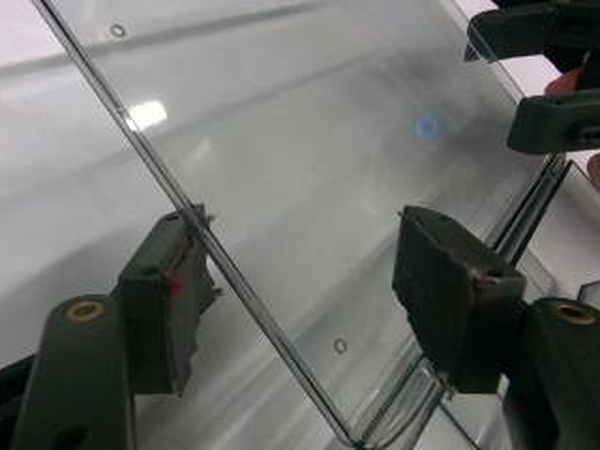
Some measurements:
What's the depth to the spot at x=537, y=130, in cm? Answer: 16.6
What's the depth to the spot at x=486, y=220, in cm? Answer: 21.8
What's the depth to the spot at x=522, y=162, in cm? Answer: 26.4
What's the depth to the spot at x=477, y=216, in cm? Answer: 21.5
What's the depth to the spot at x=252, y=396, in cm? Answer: 12.1
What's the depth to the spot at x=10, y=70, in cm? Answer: 12.7
